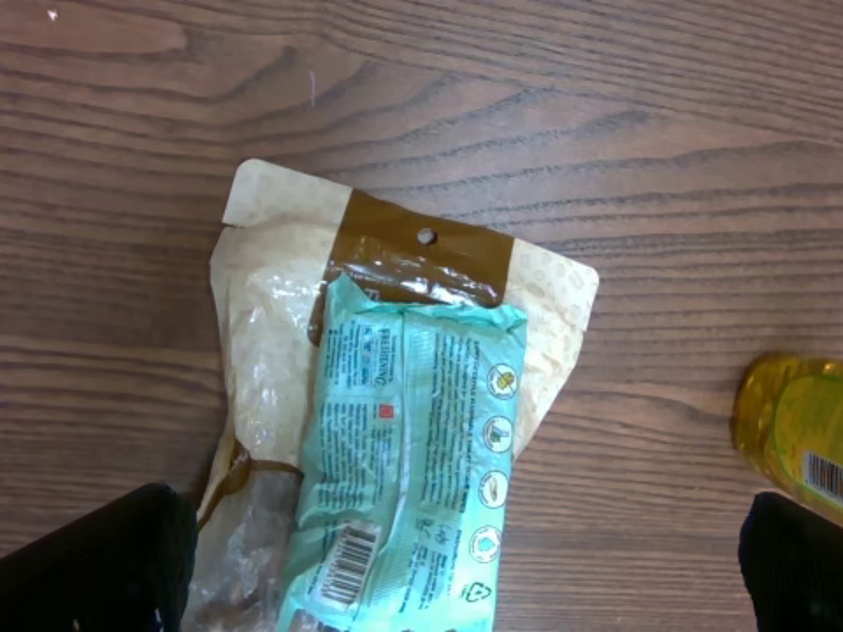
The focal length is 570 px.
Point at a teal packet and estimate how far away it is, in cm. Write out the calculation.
Position in the image: (394, 559)
Endpoints: (303, 452), (508, 476)
Apparent size = sqrt((508 - 303)^2 + (476 - 452)^2) = 206 px
Actual size: about 7.3 cm
Distance from the camera = focal length * actual size / apparent size = 570 * 7.3 / 206 = 20.2 cm
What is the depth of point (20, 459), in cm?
22.1
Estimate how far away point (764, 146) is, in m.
0.256
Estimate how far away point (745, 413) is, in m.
0.266
